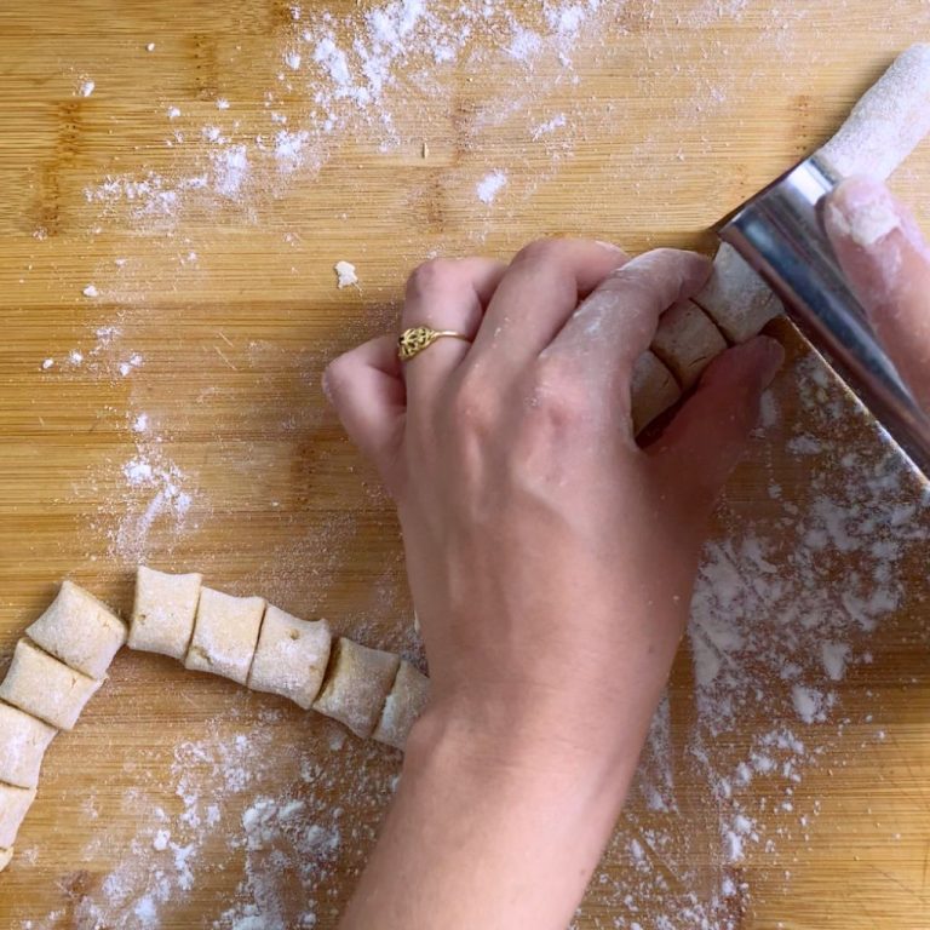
The cut gnocchi piece near (291,656) to the patterned gold band ring near (422,340), how far? Use a full sentence.
The patterned gold band ring near (422,340) lies at a distance from the cut gnocchi piece near (291,656) of about 3.6 inches.
Let's figure out how wide the row of cut dough pieces near (276,655) is. Use a full sentence.
To grasp the row of cut dough pieces near (276,655), the gripper must open about 0.8 inches.
Judging by the image, how wide do you think the cut gnocchi piece near (291,656) is? Use a full sentence.
The cut gnocchi piece near (291,656) is approximately 0.8 inches in width.
From end to end, how long is the row of cut dough pieces near (276,655)? Use a full sentence.
The longest visible dimension of the row of cut dough pieces near (276,655) is 3.2 inches.
What is the real-world size of the patterned gold band ring near (422,340) at its longest? Use a full sentence.
The real-world length of the patterned gold band ring near (422,340) comes to approximately 0.7 inches.
